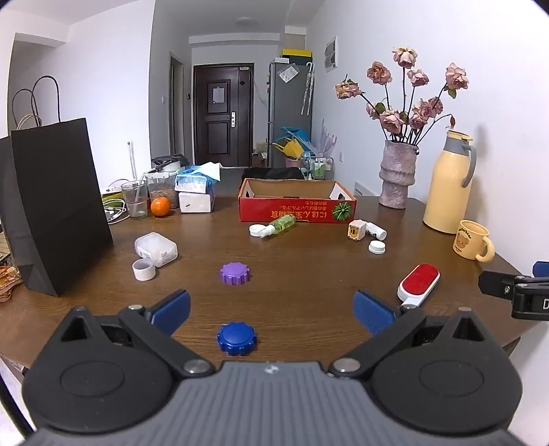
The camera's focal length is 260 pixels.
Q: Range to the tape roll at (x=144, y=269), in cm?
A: 44.9 cm or so.
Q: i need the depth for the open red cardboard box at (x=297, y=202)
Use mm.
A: I'd say 704 mm.
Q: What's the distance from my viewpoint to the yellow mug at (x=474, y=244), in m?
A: 0.521 m.
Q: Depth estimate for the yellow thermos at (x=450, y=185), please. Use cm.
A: The camera is 63.8 cm from the yellow thermos at (x=450, y=185).
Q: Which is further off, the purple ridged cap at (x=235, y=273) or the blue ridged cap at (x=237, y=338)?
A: The purple ridged cap is the more distant one.
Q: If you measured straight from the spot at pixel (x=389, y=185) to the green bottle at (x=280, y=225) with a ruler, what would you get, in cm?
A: Best guess: 48.2 cm.
